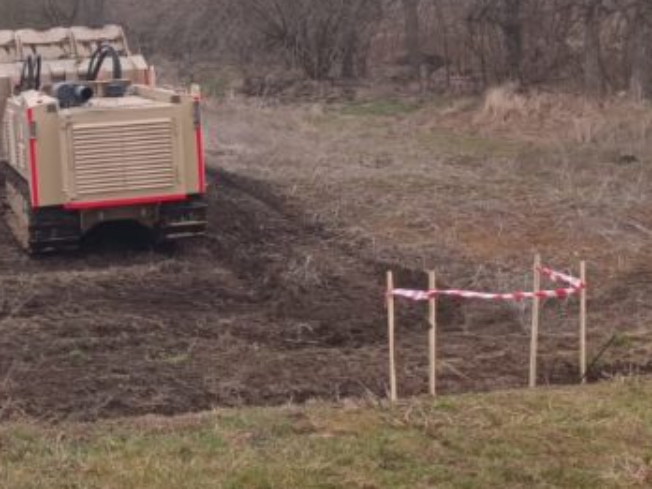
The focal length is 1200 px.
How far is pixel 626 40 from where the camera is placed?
22.8 metres

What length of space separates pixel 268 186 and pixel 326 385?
731 centimetres

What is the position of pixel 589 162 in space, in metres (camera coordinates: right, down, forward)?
(3.50, -1.12, 16.84)

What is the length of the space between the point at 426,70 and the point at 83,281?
19.4 meters

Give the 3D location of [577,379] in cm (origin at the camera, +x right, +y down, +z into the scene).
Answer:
(155, 84, 783)

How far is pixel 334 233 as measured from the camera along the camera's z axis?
12.2 m

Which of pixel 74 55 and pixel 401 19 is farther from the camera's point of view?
pixel 401 19

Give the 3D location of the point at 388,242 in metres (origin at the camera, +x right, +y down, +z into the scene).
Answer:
(0.58, -0.02, 11.72)

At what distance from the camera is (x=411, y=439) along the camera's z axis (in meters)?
5.74

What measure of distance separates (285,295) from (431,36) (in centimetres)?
1971

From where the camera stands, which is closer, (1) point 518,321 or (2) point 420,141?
(1) point 518,321

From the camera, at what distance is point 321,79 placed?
2884 cm

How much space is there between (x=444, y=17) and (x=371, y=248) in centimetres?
1696

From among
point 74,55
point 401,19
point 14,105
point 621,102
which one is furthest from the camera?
point 401,19

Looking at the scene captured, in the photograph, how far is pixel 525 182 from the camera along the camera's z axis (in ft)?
49.7

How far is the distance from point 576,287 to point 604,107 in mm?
13997

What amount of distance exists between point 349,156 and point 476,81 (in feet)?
32.1

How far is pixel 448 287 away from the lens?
10.1 m

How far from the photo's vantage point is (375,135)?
20.3 metres

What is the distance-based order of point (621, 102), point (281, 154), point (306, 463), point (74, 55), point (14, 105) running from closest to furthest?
point (306, 463), point (14, 105), point (74, 55), point (281, 154), point (621, 102)

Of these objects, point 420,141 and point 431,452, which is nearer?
point 431,452

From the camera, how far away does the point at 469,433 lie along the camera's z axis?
5.83m

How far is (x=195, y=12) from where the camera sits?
31819 mm
